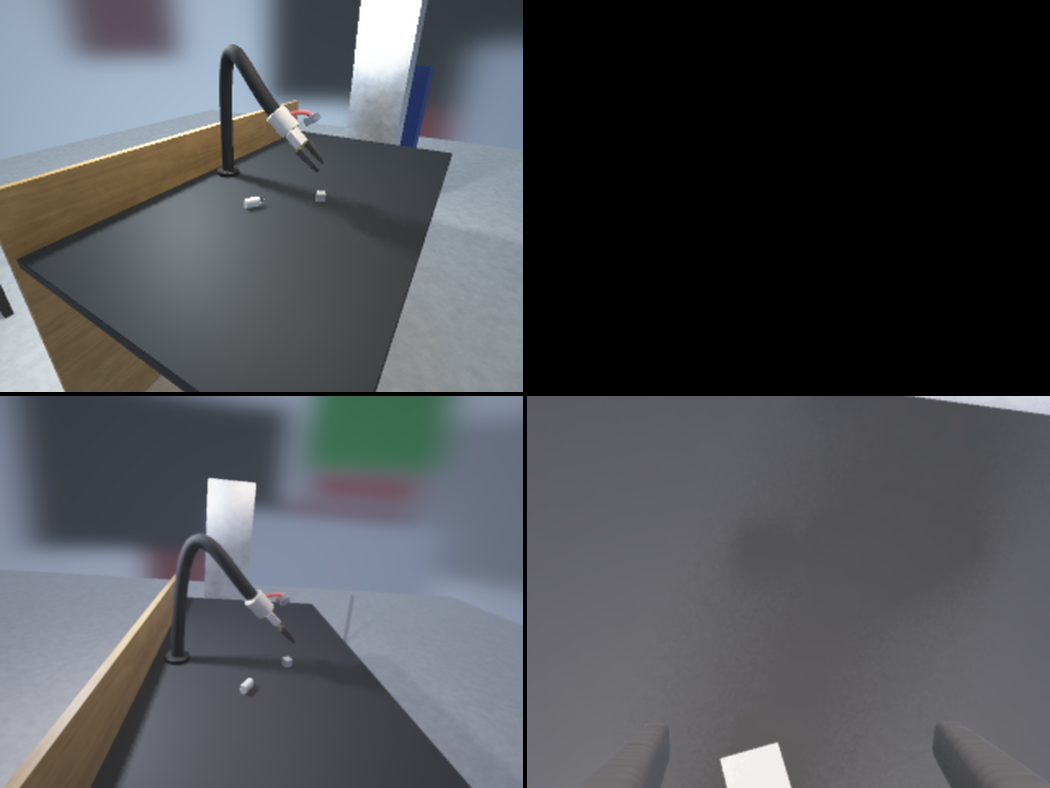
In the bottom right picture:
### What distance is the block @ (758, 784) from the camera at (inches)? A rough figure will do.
It's roughly 8 inches from the lens.

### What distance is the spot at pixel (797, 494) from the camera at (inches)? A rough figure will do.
It's roughly 13 inches from the lens.

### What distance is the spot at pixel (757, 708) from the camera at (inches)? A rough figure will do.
It's roughly 10 inches from the lens.

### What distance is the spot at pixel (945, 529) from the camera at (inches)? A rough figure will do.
It's roughly 13 inches from the lens.

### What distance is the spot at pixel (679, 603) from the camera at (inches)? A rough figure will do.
It's roughly 11 inches from the lens.

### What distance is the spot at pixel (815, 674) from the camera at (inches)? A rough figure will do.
It's roughly 11 inches from the lens.

